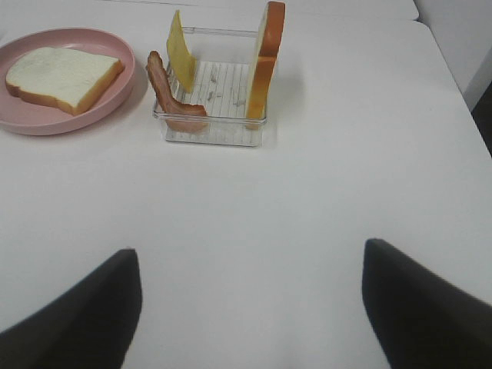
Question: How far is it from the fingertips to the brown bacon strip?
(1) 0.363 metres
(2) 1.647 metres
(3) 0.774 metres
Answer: 1

